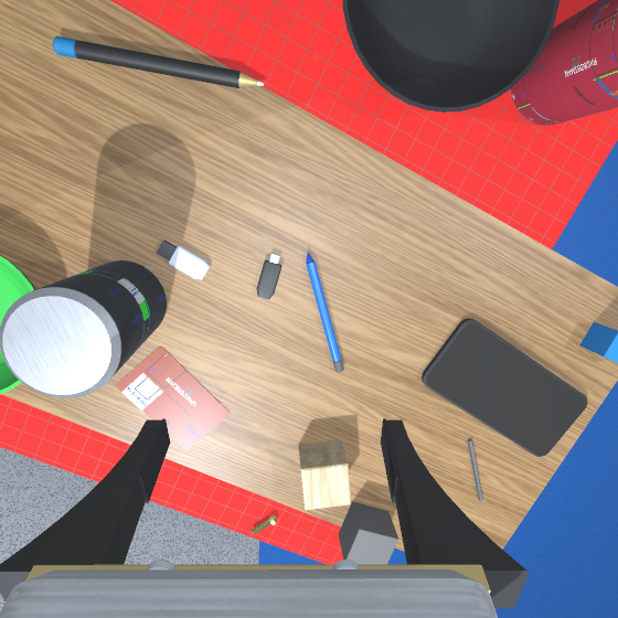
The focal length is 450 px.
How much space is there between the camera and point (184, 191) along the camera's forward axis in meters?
0.351

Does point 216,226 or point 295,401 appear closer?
point 216,226

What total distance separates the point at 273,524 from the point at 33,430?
22.9cm

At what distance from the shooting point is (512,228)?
0.379 metres

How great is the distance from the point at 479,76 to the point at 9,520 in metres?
0.799

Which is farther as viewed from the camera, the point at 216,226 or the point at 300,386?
the point at 300,386

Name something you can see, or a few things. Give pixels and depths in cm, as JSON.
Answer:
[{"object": "cube", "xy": [325, 475], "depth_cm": 37.5}, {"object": "card", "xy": [172, 397], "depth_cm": 39.0}, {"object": "can", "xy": [82, 328], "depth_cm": 24.8}, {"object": "pen", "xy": [323, 313], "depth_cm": 37.5}, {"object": "USB stick", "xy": [183, 259], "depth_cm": 35.6}, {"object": "plug", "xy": [269, 277], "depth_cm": 36.5}]

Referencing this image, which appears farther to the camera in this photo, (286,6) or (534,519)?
(534,519)

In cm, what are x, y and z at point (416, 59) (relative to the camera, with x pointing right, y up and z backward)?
(8.1, 18.9, -33.9)

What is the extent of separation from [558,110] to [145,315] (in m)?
0.323

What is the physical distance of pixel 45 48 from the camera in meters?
0.321

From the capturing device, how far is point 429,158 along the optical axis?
36.0cm

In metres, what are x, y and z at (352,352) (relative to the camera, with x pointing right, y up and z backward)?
(0.038, -0.038, -0.394)

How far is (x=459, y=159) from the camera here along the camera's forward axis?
362mm

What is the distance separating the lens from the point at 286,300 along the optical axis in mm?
378

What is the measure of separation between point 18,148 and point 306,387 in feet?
0.964

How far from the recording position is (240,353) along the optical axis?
38.6 cm

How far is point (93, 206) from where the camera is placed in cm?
34.9
